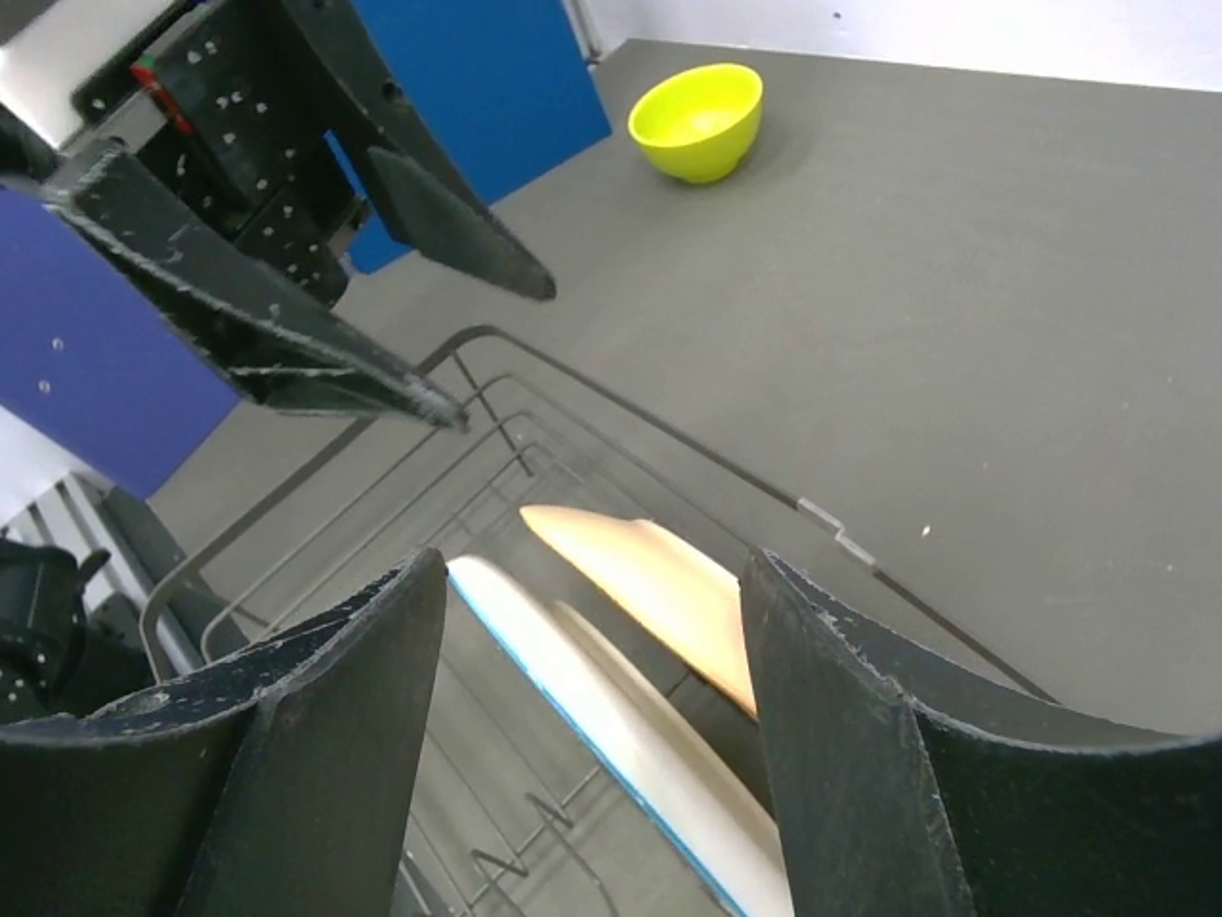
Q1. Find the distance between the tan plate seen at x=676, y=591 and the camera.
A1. 21.3 cm

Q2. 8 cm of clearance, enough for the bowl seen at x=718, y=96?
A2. No

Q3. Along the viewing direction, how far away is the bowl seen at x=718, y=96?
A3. 63.8 cm

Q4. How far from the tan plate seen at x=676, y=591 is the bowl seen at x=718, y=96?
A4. 55.6 cm

